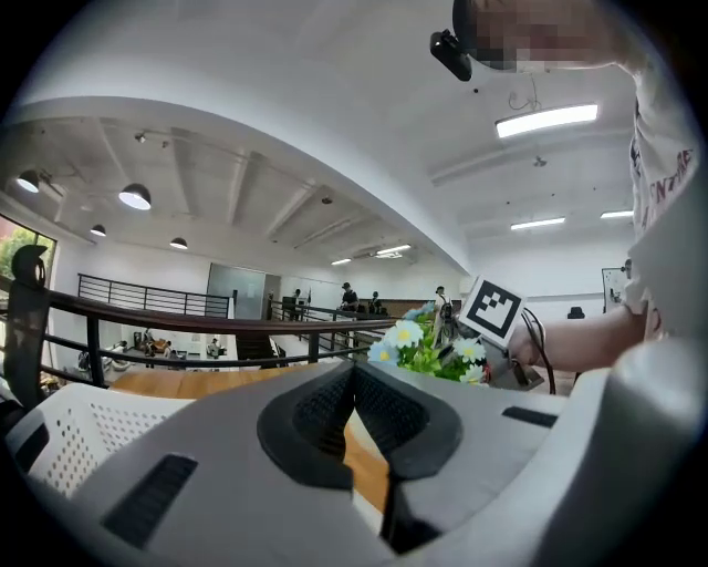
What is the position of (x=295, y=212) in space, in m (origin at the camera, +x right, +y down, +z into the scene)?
(-1.637, -2.017, 4.528)

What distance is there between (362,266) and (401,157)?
15.127ft

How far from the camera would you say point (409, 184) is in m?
2.200

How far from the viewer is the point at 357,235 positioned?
18.338ft

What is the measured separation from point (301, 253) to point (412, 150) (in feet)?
16.699

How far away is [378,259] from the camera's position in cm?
657.3

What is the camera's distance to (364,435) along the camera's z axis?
389 mm

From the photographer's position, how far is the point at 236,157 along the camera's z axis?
8.491 ft

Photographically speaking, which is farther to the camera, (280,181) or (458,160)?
(280,181)

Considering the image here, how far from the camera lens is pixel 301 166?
1168 mm

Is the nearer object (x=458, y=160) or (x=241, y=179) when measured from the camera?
(x=458, y=160)

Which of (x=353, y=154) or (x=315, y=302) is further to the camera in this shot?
(x=315, y=302)

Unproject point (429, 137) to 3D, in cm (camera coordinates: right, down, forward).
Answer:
(122.2, -226.4, 201.3)

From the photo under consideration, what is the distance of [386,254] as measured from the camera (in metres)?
5.638

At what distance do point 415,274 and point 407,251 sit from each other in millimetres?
840

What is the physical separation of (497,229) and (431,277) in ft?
8.445

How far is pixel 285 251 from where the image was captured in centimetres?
615.3

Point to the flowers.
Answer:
(426, 347)
